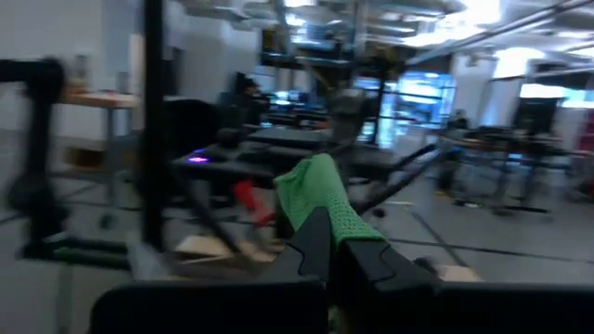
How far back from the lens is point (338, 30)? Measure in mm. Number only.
5031
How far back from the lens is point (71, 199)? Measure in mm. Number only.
2680
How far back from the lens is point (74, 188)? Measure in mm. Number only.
2946
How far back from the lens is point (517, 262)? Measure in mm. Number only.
2690
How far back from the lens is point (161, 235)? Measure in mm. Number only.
572
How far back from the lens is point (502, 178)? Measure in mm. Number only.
4430
